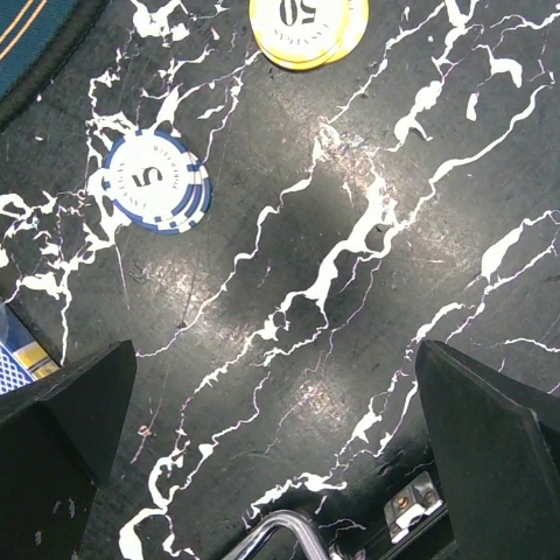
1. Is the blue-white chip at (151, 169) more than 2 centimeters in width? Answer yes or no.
Yes.
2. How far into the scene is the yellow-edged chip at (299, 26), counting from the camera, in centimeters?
20.5 centimeters.
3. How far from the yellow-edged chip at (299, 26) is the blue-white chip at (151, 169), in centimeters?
8.6 centimeters.
